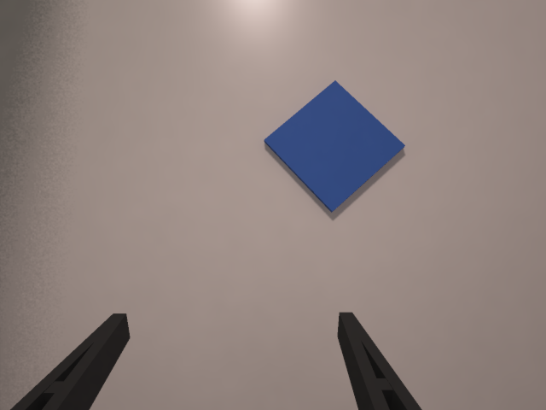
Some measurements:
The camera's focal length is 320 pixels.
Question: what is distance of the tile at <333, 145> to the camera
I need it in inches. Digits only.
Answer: 7.1

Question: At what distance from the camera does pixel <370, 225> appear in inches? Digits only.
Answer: 6.8

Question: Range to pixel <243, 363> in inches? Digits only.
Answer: 6.3

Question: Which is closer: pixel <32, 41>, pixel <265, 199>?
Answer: pixel <265, 199>

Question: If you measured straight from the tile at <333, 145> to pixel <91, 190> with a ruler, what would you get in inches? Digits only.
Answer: 5.6

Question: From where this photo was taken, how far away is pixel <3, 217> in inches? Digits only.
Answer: 7.2

